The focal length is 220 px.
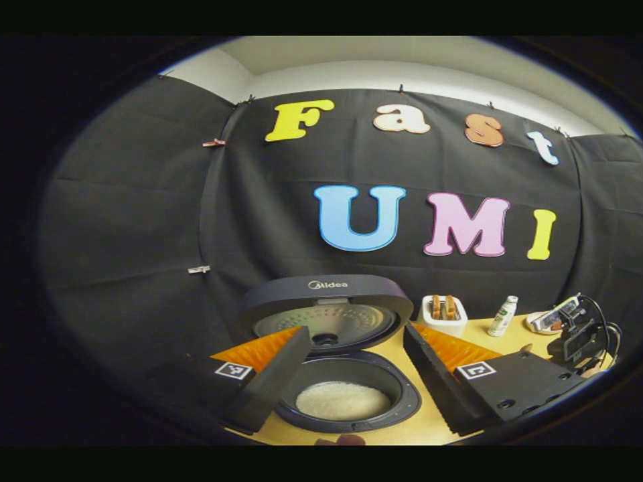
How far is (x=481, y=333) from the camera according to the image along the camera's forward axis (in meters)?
0.527

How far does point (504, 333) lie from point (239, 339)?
1238 millimetres

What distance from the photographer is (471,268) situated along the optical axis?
0.677 m

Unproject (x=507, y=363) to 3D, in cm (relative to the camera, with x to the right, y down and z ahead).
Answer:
(7.7, 6.2, 5.1)

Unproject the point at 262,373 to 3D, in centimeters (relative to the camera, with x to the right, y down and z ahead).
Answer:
(-3.0, 6.8, 7.8)

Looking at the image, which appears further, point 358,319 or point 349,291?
point 358,319

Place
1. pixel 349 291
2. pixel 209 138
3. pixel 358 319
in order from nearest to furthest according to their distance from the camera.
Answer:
pixel 349 291 → pixel 358 319 → pixel 209 138

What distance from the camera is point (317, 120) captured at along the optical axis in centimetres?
74.7

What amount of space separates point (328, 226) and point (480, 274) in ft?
2.135

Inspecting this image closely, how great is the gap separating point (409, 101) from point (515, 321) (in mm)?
1128

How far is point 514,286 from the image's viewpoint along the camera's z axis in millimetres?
620

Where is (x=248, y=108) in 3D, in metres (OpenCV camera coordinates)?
(-0.389, -0.718, 0.809)

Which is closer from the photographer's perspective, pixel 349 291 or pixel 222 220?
pixel 349 291

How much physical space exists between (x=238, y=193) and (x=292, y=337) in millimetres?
864

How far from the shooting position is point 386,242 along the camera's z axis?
75.8cm

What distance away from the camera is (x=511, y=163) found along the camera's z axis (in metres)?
0.564

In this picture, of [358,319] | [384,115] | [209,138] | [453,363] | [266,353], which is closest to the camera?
[453,363]

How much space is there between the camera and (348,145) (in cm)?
73.7

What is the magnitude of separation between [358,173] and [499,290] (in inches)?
31.97

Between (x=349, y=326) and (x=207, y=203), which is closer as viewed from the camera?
(x=349, y=326)

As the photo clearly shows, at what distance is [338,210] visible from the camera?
781 millimetres

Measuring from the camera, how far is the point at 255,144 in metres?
0.820

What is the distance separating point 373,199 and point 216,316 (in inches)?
39.38
